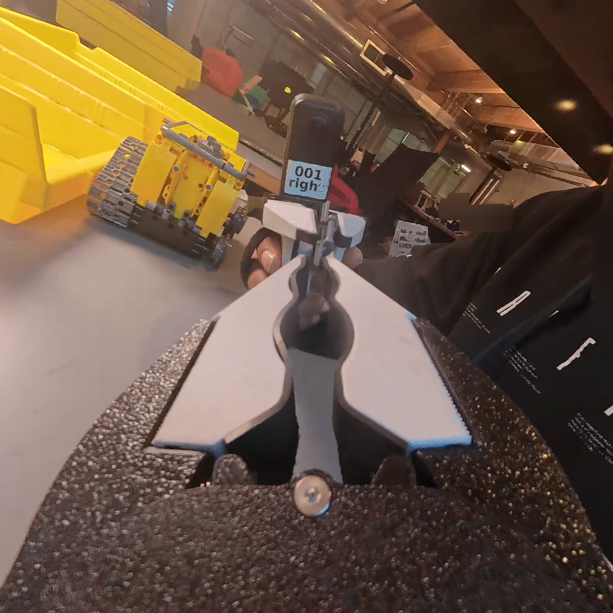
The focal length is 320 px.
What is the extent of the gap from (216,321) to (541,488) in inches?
3.29

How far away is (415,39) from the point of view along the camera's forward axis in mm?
4666

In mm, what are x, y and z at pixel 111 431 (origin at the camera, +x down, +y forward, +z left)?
(25, 68, 39)

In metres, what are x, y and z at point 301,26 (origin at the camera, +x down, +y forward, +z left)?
(-4.245, 4.676, 0.064)

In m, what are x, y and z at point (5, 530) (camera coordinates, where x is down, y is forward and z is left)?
(0.088, 0.138, 0.119)

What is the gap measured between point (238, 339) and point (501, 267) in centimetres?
34.0

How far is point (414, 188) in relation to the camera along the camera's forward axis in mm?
3995

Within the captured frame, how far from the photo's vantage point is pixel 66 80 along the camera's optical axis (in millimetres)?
368

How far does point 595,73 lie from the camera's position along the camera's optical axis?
320.4 centimetres

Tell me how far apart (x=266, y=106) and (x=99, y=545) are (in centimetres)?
448.9

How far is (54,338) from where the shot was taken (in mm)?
212

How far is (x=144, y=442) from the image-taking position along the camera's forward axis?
0.218 feet

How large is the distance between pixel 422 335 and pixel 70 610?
0.084m

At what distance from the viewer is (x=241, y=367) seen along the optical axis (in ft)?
0.269

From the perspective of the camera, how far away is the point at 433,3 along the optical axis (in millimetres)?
3134

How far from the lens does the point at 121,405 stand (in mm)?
74

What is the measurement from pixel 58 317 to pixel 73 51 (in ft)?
1.792

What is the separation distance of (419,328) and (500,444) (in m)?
0.036
